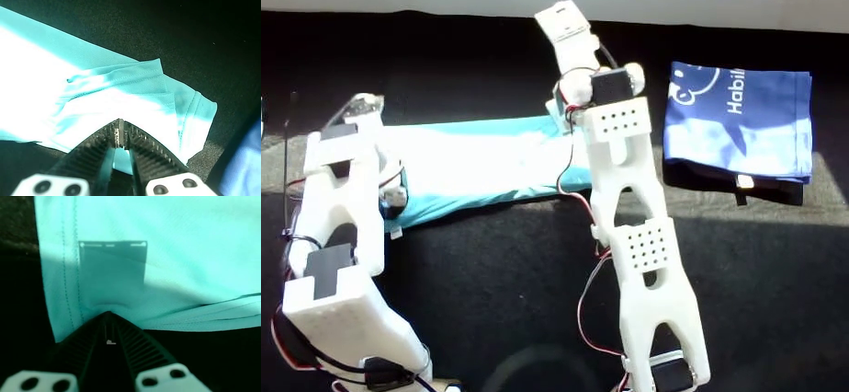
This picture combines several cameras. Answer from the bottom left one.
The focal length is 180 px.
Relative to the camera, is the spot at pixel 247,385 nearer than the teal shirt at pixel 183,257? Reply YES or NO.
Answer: NO
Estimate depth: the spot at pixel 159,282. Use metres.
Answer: ~0.13 m
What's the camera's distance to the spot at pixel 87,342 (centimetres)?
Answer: ~10 cm
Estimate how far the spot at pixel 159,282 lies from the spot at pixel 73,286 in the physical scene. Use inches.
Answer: ~2 in
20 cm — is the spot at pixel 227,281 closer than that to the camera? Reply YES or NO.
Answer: YES
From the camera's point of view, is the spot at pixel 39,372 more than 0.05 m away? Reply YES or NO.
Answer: YES
